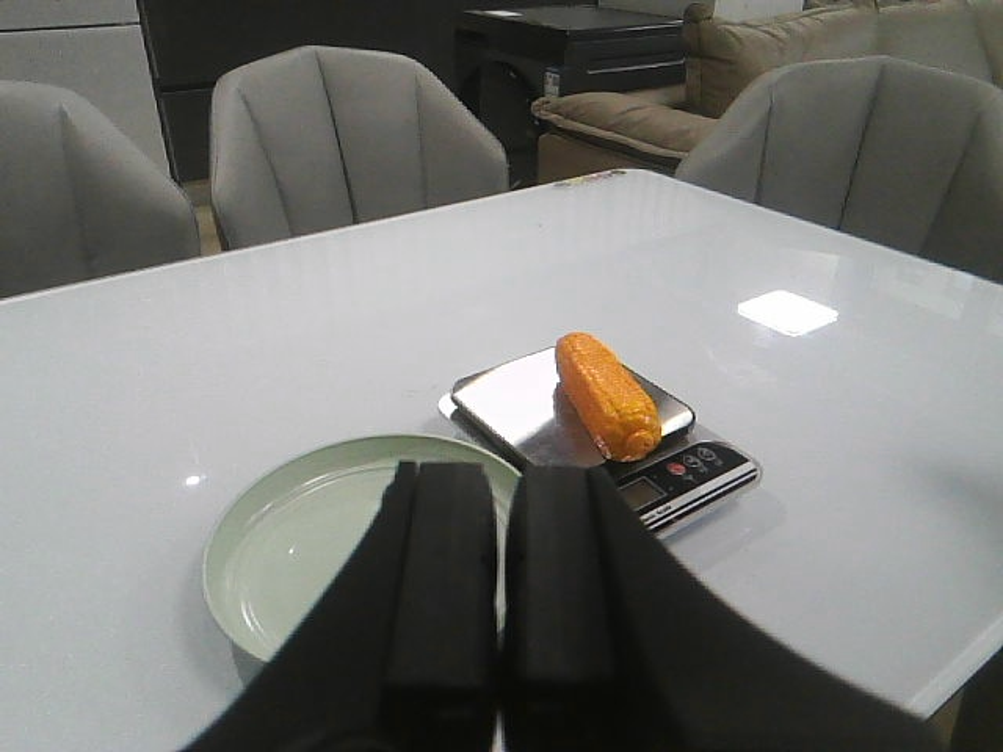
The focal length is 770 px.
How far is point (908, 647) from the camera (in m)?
0.417
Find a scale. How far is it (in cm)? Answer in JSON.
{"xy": [513, 403], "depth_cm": 55.4}
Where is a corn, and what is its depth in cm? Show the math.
Location: (618, 414)
Opposite edges: (576, 412), (634, 377)
Size in the image = √((634 − 576)² + (412 − 377)²) = 68 px
True size ≈ 4.5 cm
Depth = focal length × true size ÷ size in the image = 770 × 4.5 ÷ 68 = 51.0 cm
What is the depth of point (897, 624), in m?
0.431
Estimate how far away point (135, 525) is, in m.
0.496
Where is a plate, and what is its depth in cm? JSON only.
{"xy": [290, 531], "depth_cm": 47.5}
